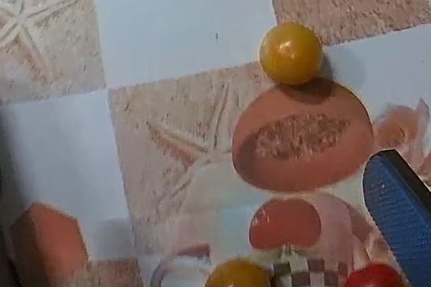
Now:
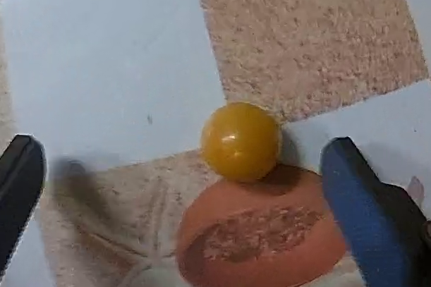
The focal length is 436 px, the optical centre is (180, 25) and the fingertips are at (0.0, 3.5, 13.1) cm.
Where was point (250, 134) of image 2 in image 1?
[301, 44]
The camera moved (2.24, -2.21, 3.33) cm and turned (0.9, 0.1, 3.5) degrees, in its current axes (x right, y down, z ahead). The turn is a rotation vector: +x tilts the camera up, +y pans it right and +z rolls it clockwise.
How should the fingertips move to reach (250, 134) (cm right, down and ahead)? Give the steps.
Match in image 1: (301, 44)
Lens distortion: small
Corrected for the turn = (301, 44) rotated by (-0.9, -0.1, -3.5) degrees = (301, 43)
Parallax in y = 43 - 134 = -91 px
Pixels from centre = 43 - 25 = 18 px
Depth = (focal length * move down - pixels from centre * move ahead) / parallax = (436 * (-2.21) - 18 * 3.33) / (-91) = (-963.56 - 59.94) / (-91) = -1023.5 / (-91) = 11.2 cm
Right of the camera = (x - centre x) * depth / focal length = (250 - 180) * 11.2 / 436 = 1.8 cm
Down from the camera = (y - centre y) * depth / focal length = (134 - 25) * 11.2 / 436 = 2.8 cm
Offset = (right, down, depth) - fingertips = (1.8, 2.8, 11.2) - (0.0, 3.5, 13.1) = (1.8, -0.7, -1.9) cm
Between the fingers? maybe
